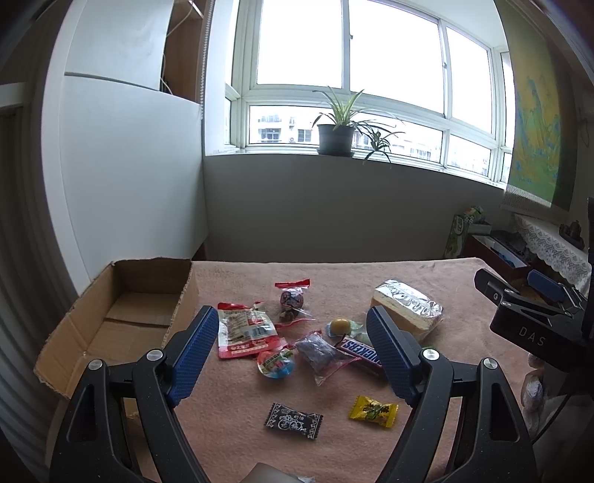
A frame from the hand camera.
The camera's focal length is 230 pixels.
Please tell me whether the open cardboard box @ (x=123, y=316) or the yellow candy @ (x=373, y=408) is farther from the camera.
Answer:
As for the open cardboard box @ (x=123, y=316) and the yellow candy @ (x=373, y=408), the farther away is the open cardboard box.
Estimate the distance from the camera to the pink towel-covered table @ (x=241, y=416).
Answer:
The depth of the pink towel-covered table @ (x=241, y=416) is 176mm.
Has the spot at (x=281, y=370) got more than 100mm of space between it and the camera?
Answer:
yep
Give the depth of the potted plant @ (x=336, y=138) relative to the camera.
Answer:
In camera coordinates, the potted plant @ (x=336, y=138) has a depth of 761mm.
How far does the black candy @ (x=294, y=421) sit from the potted plant @ (x=336, y=138)?
Answer:
The distance of the potted plant @ (x=336, y=138) from the black candy @ (x=294, y=421) is about 832mm.
Is the wrapped sandwich @ (x=408, y=305) in excess of 400mm from the lens?
Answer:
nope
